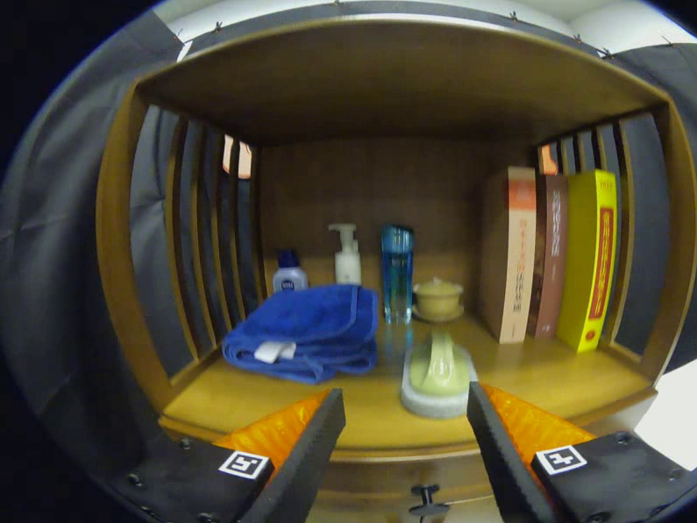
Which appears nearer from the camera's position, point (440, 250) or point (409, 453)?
point (409, 453)

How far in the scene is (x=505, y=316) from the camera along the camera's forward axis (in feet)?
1.134

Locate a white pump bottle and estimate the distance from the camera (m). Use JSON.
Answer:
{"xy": [346, 255], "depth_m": 0.488}

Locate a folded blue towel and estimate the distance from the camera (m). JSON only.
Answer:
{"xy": [309, 330], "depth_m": 0.325}

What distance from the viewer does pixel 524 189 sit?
31.4cm

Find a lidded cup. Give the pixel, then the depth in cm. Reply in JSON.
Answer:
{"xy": [438, 299], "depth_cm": 43.4}

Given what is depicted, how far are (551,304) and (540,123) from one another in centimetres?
32.2

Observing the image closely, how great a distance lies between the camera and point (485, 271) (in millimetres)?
455

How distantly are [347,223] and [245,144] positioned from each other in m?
0.260

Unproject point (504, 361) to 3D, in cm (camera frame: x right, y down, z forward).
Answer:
(18.9, 14.3, 29.7)

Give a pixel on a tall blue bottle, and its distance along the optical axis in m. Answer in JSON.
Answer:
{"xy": [396, 272], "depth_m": 0.467}

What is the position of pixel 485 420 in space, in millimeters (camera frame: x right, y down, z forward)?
(55, 77, 93)

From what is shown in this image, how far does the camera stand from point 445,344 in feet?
0.850

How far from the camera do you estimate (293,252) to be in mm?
511

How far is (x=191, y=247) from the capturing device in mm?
333

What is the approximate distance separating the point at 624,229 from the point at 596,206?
0.052 m

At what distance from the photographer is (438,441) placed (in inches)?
7.25

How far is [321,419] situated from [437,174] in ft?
1.622

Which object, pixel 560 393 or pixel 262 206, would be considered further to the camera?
pixel 262 206

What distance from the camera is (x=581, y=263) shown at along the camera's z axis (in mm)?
284

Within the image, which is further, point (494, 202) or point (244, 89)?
point (494, 202)

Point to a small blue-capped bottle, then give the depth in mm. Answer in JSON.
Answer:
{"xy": [289, 272], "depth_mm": 501}

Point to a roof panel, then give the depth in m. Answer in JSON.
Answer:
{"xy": [392, 82], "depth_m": 0.259}
